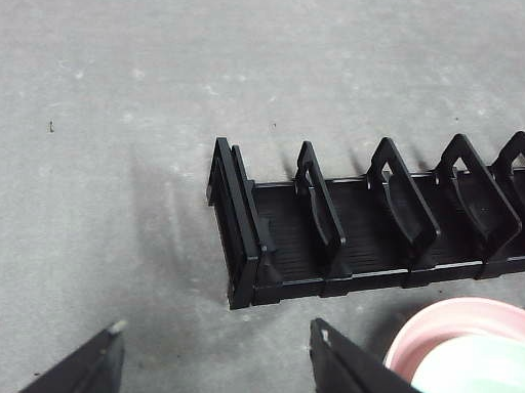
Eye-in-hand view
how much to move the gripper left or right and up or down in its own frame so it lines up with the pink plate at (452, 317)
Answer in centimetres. Right by 19 cm and down by 13 cm.
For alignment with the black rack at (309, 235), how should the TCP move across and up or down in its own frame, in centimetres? Right by 8 cm and down by 9 cm.
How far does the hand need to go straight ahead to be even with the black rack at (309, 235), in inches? 12 in.
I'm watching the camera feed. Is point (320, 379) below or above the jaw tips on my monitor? Below.
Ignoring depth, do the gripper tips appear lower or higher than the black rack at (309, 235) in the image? Lower.
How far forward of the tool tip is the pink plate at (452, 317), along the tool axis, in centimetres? 22 cm.
